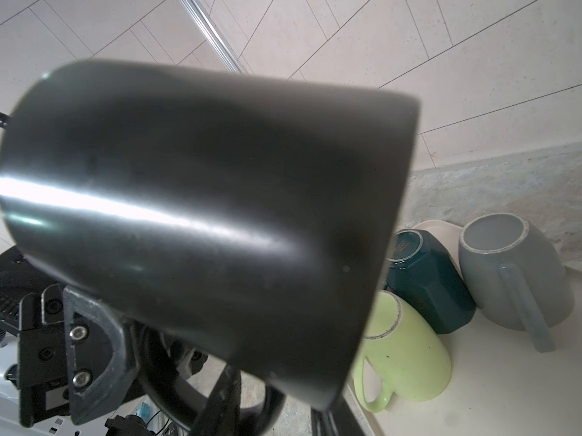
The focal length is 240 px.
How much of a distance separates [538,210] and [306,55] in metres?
0.522

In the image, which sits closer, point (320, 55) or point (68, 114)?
point (68, 114)

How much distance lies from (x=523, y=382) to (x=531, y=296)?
0.269ft

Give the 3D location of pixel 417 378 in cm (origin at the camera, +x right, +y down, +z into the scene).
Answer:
(13.1, 15.9, 25.5)

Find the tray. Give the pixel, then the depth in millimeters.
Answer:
(505, 377), 247 millimeters

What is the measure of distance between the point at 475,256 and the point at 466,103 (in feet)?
1.119

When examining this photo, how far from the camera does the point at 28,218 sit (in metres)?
0.062

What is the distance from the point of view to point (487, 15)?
38.6 centimetres

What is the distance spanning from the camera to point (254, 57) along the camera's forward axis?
0.716m

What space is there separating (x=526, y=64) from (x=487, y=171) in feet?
0.484

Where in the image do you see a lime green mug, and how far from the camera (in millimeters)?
[406, 359], 245 millimeters

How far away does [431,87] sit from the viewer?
1.607 ft

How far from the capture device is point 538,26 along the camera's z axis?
0.365 meters

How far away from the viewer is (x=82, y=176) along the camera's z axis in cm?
5.7

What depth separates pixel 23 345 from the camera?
11.6 cm

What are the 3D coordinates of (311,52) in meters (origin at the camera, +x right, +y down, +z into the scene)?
(0.042, -0.353, 0.593)

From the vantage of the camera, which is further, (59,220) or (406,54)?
(406,54)

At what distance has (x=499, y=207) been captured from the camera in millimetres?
397

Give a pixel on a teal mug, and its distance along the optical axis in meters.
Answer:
(426, 279), 0.278 meters

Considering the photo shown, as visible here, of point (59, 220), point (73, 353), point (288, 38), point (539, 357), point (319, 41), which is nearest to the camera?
point (59, 220)

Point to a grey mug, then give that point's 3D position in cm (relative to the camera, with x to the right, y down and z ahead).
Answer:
(517,271), at (19.9, 4.6, 22.8)
